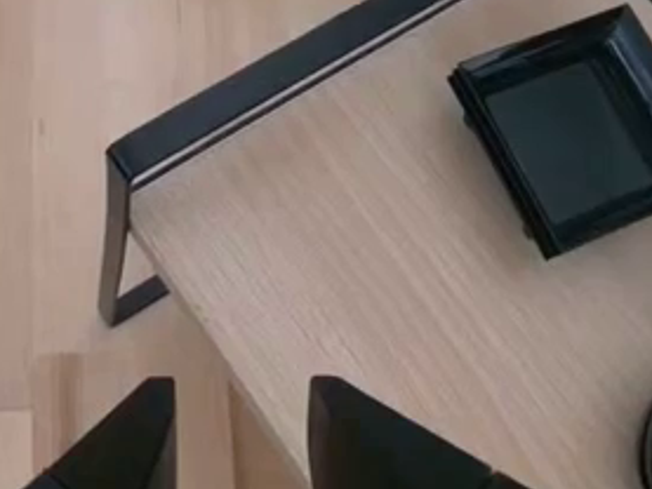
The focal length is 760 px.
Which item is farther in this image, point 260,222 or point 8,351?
point 8,351

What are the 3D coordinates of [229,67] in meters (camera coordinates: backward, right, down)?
(-0.413, -0.053, -0.095)

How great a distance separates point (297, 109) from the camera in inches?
9.77

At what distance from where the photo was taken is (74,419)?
0.336 meters

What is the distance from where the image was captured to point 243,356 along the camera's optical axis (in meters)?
0.219

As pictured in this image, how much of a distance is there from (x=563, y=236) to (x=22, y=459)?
244 mm

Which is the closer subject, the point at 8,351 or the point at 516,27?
the point at 516,27

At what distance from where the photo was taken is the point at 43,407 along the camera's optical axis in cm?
33.4

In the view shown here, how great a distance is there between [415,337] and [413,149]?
61 millimetres

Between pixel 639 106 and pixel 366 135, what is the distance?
8.3cm

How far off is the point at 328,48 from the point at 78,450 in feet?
0.533

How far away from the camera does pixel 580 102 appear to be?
0.838ft

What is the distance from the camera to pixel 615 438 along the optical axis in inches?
9.46

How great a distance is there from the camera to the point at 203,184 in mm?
232

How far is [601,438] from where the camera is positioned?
23.9 cm

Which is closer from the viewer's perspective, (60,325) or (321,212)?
(321,212)

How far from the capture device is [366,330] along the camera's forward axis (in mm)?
231

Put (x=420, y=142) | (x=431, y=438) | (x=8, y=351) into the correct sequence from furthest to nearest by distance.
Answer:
1. (x=8, y=351)
2. (x=420, y=142)
3. (x=431, y=438)

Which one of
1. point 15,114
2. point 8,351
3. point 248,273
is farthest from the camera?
point 15,114

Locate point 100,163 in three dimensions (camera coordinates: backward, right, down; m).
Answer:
(-0.377, -0.115, -0.042)

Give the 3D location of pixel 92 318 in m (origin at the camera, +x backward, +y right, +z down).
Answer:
(-0.353, -0.112, 0.035)

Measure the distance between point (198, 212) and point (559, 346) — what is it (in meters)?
0.116

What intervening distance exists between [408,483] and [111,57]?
1.206 feet
